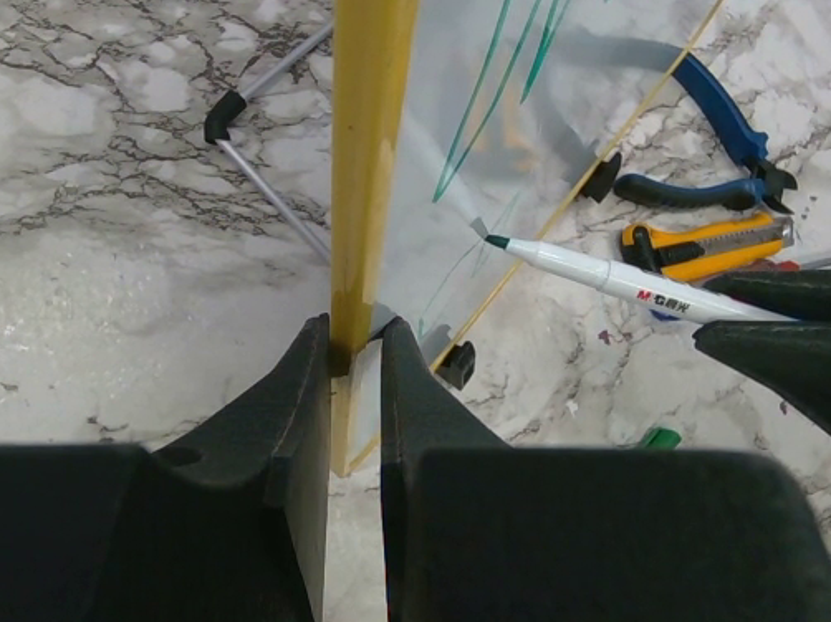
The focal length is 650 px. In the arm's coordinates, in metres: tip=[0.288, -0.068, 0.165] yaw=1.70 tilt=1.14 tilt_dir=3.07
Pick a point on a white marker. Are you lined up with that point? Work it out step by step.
White marker: pixel (613, 278)
Going straight down, the gripper lands at: (238, 365)
Error right in the image ≈ 0.075 m
Error up in the image ≈ 0.018 m
Image right, in the arm's axes = (cos(yaw), sin(yaw)) = (cos(1.70), sin(1.70)) = (-0.129, 0.992)
Image up, in the arm's axes = (-sin(yaw), cos(yaw)) = (-0.992, -0.129)
Move = error right × image right + error up × image up = 0.075 × (-0.129, 0.992) + 0.018 × (-0.992, -0.129) = (-0.028, 0.072) m
Target = tip + move = (0.288, -0.068) + (-0.028, 0.072) = (0.260, 0.004) m
Length of the move = √((-0.028)² + 0.072²) = 0.077 m
Lined up (within 0.02 m)? 0.077 ≥ 0.02, so no
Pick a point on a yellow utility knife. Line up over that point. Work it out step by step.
Yellow utility knife: pixel (712, 248)
Going straight down, the gripper lands at: (238, 365)
Error right in the image ≈ 0.280 m
Error up in the image ≈ 0.074 m
Image right, in the arm's axes = (cos(yaw), sin(yaw)) = (cos(1.70), sin(1.70)) = (-0.129, 0.992)
Image up, in the arm's axes = (-sin(yaw), cos(yaw)) = (-0.992, -0.129)
Move = error right × image right + error up × image up = 0.280 × (-0.129, 0.992) + 0.074 × (-0.992, -0.129) = (-0.110, 0.268) m
Target = tip + move = (0.288, -0.068) + (-0.110, 0.268) = (0.178, 0.200) m
Length of the move = √((-0.110)² + 0.268²) = 0.290 m
Lined up before moving (within 0.02 m)? 0.290 ≥ 0.02, so no
